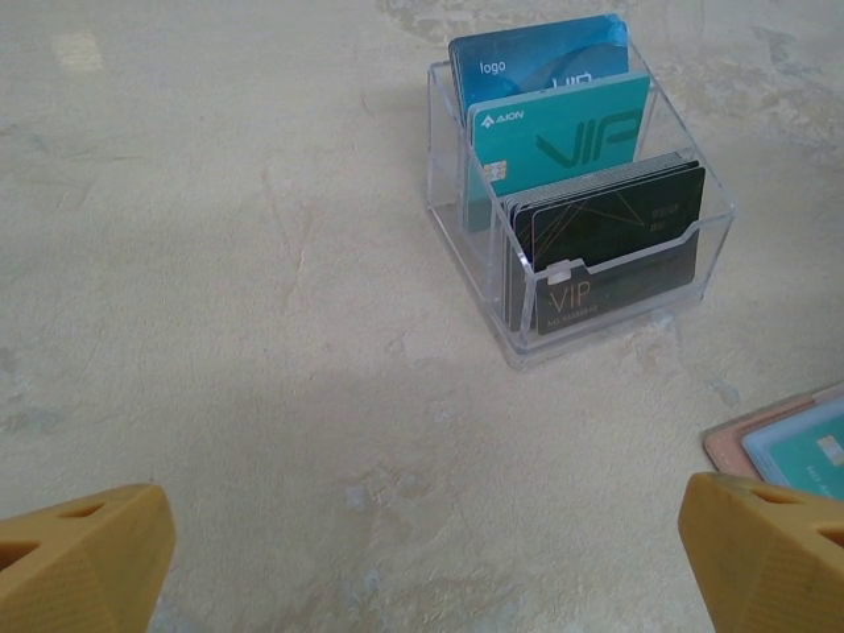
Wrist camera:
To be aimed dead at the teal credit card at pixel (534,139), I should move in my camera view up.
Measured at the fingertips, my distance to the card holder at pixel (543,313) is 5.1 inches.
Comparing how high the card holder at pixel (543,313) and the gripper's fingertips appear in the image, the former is higher.
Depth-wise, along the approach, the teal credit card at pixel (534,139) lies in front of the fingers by 6.0 inches.
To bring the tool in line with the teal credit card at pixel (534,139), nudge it right.
